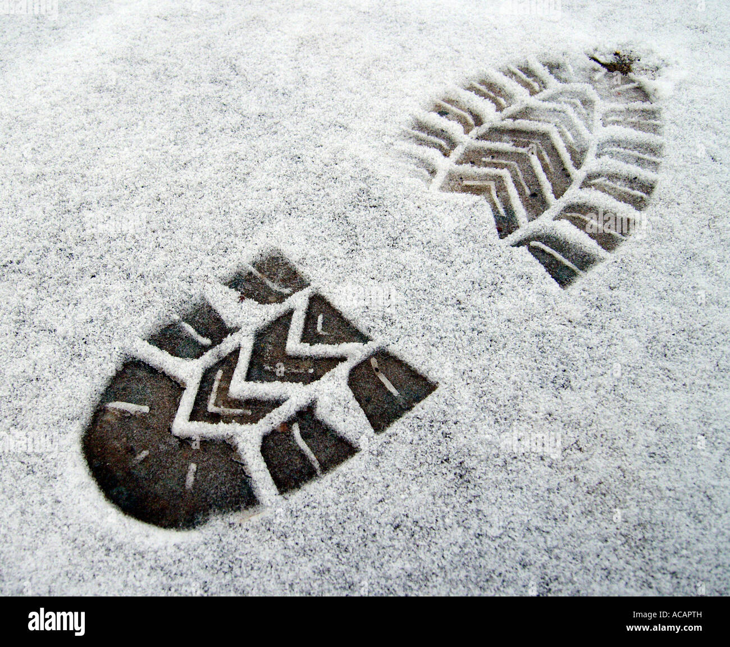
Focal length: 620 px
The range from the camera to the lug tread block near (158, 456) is 19.2 centimeters.
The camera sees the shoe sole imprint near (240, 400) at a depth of 20.2 centimeters.
